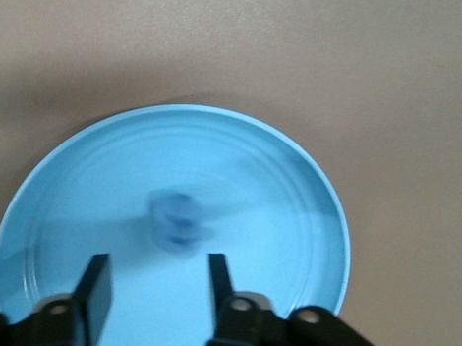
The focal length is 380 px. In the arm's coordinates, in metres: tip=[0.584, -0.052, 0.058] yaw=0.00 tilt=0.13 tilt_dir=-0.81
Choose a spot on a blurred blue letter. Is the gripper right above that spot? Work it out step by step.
Blurred blue letter: pixel (177, 219)
Spot straight below the gripper: (155, 217)
Error right in the picture ≈ 0.012 m
Error up in the picture ≈ -0.002 m
Picture right, in the arm's axes = (cos(yaw), sin(yaw)) = (cos(0.00), sin(0.00)) = (1.000, 0.000)
Picture up, in the arm's axes = (-sin(yaw), cos(yaw)) = (0.000, 1.000)
Move = error right · picture right + error up · picture up = 0.012 · (1.000, 0.000) + (-0.002) · (0.000, 1.000) = (0.012, -0.002) m
New position = tip + move = (0.584, -0.052) + (0.012, -0.002) = (0.596, -0.054) m
Distance to move = √(0.012² + (-0.002)²) = 0.012 m
Lined up (within 0.02 m)? 0.012 < 0.02, so yes
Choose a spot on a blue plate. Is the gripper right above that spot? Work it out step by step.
Blue plate: pixel (280, 182)
Spot straight below the gripper: (155, 217)
Error right in the picture ≈ 0.072 m
Error up in the picture ≈ 0.019 m
Picture right, in the arm's axes = (cos(yaw), sin(yaw)) = (cos(0.00), sin(0.00)) = (1.000, 0.000)
Picture up, in the arm's axes = (-sin(yaw), cos(yaw)) = (0.000, 1.000)
Move = error right · picture right + error up · picture up = 0.072 · (1.000, 0.000) + 0.019 · (0.000, 1.000) = (0.072, 0.019) m
New position = tip + move = (0.584, -0.052) + (0.072, 0.019) = (0.656, -0.033) m
Distance to move = √(0.072² + 0.019²) = 0.074 m
Lined up (within 0.02 m)? 0.074 ≥ 0.02, so no
